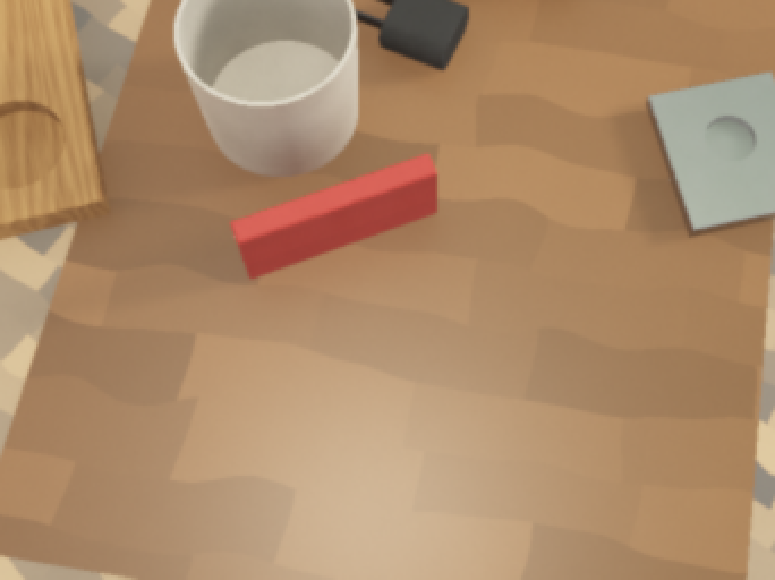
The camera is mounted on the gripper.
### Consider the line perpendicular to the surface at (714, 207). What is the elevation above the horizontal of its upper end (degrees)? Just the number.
90

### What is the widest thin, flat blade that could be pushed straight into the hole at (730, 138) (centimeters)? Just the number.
2.1

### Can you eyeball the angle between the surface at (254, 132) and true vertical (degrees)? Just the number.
2

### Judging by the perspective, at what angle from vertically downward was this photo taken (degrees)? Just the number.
21

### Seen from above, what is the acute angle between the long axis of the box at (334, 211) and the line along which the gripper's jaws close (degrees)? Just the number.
23

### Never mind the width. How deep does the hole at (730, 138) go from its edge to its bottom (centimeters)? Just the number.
0.4

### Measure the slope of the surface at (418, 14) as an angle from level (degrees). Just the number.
0

